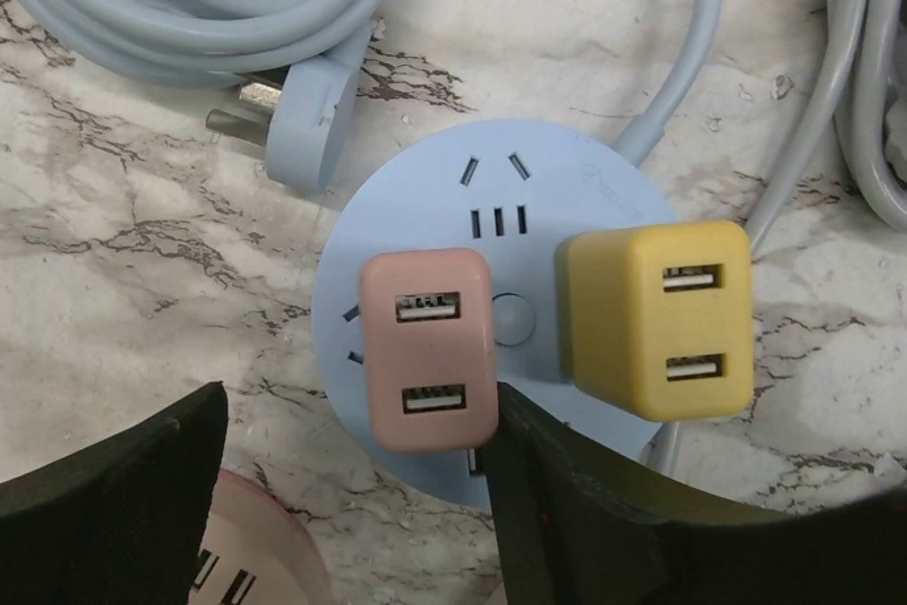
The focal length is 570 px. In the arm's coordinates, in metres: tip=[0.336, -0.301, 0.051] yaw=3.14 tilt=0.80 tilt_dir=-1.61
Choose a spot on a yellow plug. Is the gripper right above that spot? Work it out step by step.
Yellow plug: pixel (653, 280)
Going straight down, the gripper lands at: (353, 389)
Error right in the picture ≈ 0.059 m
Error up in the picture ≈ 0.029 m
Picture right, in the arm's axes = (cos(yaw), sin(yaw)) = (cos(3.14), sin(3.14)) = (-1.000, 0.002)
Picture up, in the arm's axes = (-sin(yaw), cos(yaw)) = (-0.002, -1.000)
Move = error right × picture right + error up × picture up = 0.059 × (-1.000, 0.002) + 0.029 × (-0.002, -1.000) = (-0.059, -0.029) m
Goal = tip + move = (0.336, -0.301) + (-0.059, -0.029) = (0.277, -0.330) m
Distance to move = √((-0.059)² + (-0.029)²) = 0.066 m
Lined up (within 0.02 m)? 0.066 ≥ 0.02, so no
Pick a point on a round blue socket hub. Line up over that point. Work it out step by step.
Round blue socket hub: pixel (501, 185)
Going straight down, the gripper lands at: (353, 389)
Error right in the picture ≈ 0.040 m
Error up in the picture ≈ 0.055 m
Picture right, in the arm's axes = (cos(yaw), sin(yaw)) = (cos(3.14), sin(3.14)) = (-1.000, 0.002)
Picture up, in the arm's axes = (-sin(yaw), cos(yaw)) = (-0.002, -1.000)
Move = error right × picture right + error up × picture up = 0.040 × (-1.000, 0.002) + 0.055 × (-0.002, -1.000) = (-0.040, -0.055) m
Goal = tip + move = (0.336, -0.301) + (-0.040, -0.055) = (0.296, -0.356) m
Distance to move = √((-0.040)² + (-0.055)²) = 0.068 m
Lined up before the move (within 0.02 m)? 0.068 ≥ 0.02, so no
